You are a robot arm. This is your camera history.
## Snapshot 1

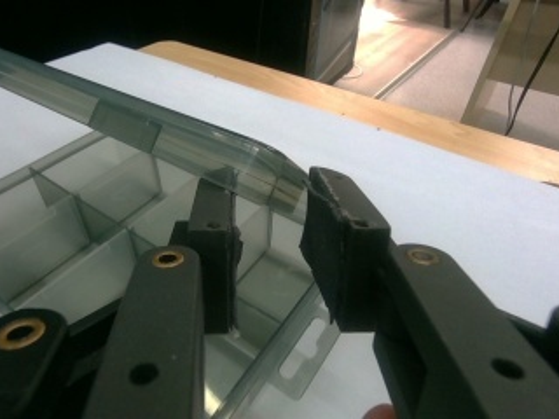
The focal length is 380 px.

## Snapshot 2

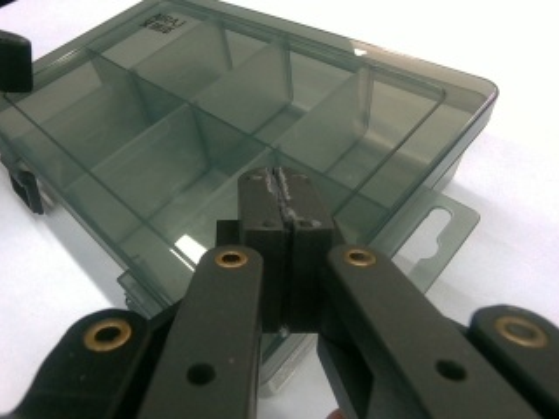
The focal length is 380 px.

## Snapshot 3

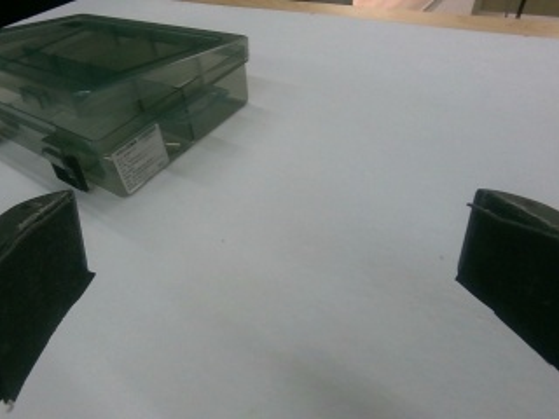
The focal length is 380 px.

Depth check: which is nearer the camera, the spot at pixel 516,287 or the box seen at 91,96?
The spot at pixel 516,287 is in front.
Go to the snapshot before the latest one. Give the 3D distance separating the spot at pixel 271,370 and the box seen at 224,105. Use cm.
I'd say 12.5 cm.
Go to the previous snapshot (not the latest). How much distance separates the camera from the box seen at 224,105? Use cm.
17.8 cm, roughly.
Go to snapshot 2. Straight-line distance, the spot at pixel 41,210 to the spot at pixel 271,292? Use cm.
15.4 cm
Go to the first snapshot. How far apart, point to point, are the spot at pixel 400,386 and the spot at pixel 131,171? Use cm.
21.6 cm or so.
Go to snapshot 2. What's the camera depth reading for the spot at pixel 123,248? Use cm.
The camera is 11.5 cm from the spot at pixel 123,248.
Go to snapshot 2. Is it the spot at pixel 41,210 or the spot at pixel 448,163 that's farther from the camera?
That's the spot at pixel 41,210.
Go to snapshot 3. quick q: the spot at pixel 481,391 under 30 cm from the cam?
Yes
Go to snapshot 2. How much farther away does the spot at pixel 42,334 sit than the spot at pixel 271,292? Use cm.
6.5 cm farther.
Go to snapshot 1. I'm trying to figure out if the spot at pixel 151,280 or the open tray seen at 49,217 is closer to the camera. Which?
The spot at pixel 151,280.
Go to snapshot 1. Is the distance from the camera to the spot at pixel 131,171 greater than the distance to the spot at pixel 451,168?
No
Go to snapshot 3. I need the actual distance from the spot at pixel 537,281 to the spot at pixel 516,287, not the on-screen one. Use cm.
Close to 0.5 cm.
